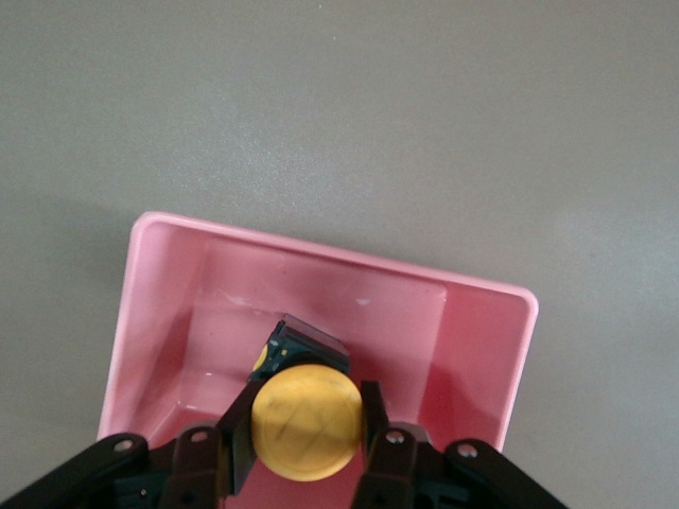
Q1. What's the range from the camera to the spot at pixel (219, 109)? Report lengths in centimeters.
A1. ~19.9 centimeters

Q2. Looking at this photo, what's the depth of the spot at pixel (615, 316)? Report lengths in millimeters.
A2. ~229 millimeters

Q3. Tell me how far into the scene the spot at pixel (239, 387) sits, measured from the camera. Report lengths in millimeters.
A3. ~210 millimeters

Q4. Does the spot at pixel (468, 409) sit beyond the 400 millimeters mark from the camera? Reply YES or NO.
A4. NO

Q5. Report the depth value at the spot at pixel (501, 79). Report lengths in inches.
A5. ~8.3 inches

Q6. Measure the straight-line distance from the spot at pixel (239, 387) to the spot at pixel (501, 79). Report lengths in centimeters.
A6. ~20.9 centimeters

